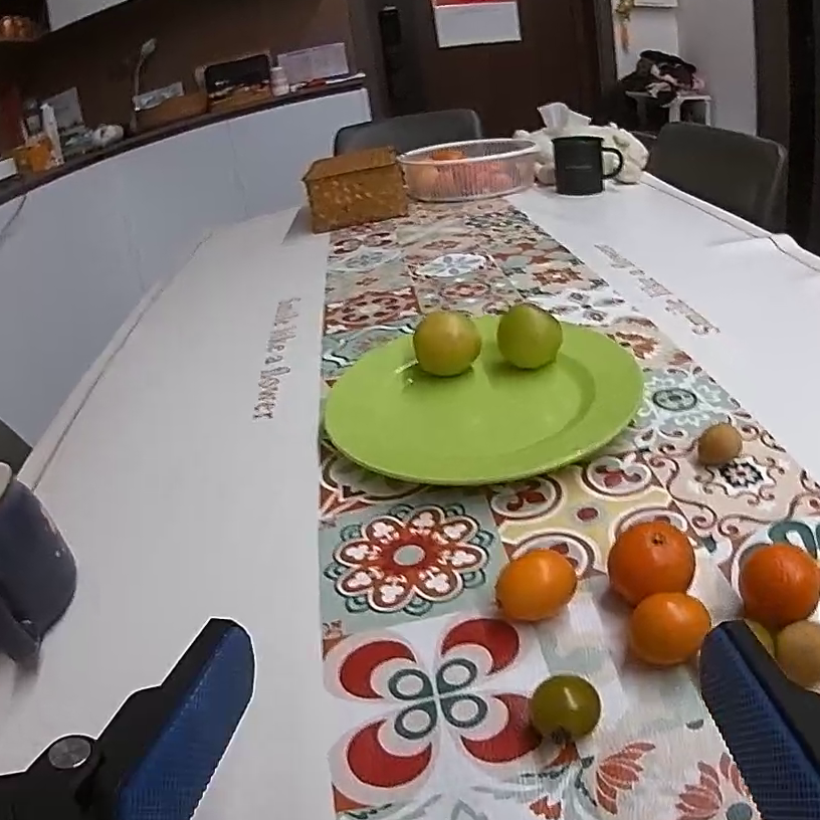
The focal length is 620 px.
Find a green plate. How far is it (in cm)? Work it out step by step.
Location: (496, 422)
Edge pixels: (326, 400), (639, 400)
Span in the image = 639 - 326 = 313 px
Real span ≈ 21.6 cm
Depth = focal length × real span / span in the image = 620 × 21.6 / 313 = 42.8 cm
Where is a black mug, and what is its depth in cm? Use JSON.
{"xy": [6, 563], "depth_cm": 26.5}
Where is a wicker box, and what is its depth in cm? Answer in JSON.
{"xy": [358, 186], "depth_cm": 90.8}
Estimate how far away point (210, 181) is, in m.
1.761
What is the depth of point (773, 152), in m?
0.758
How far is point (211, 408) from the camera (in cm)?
49.1
